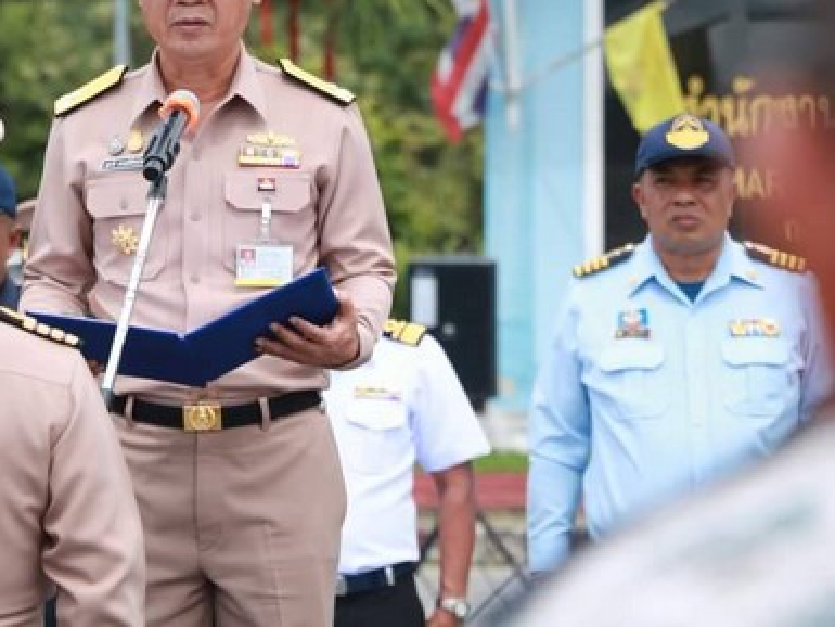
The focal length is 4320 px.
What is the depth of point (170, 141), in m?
9.12
